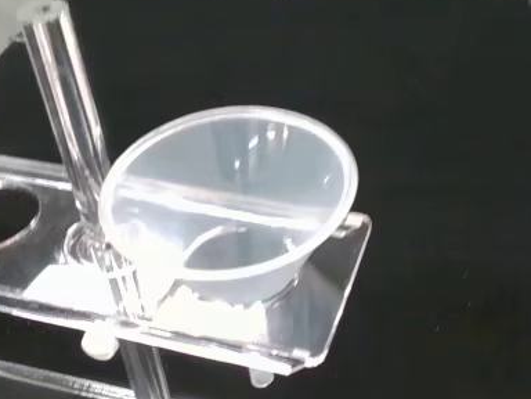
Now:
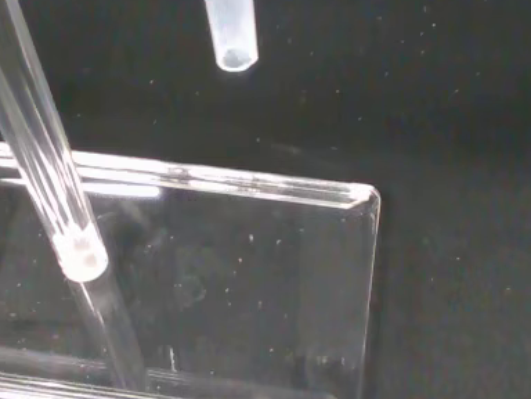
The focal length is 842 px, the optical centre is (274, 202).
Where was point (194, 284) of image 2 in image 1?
out of view
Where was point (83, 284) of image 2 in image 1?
out of view
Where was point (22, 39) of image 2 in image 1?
[155, 358]
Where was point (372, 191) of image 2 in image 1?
out of view
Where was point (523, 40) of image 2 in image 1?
[497, 347]
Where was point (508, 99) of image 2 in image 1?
[478, 391]
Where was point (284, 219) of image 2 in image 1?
out of view
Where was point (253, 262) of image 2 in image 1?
out of view
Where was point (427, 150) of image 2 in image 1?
out of view
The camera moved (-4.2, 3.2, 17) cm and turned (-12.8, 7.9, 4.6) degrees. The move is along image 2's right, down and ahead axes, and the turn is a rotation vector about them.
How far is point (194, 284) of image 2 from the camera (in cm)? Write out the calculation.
In image 1: out of view, so can't triangulate
Estimated depth ≈ 29.2 cm
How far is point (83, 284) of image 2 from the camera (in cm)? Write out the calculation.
In image 1: out of view, so can't triangulate
Estimated depth ≈ 29.3 cm
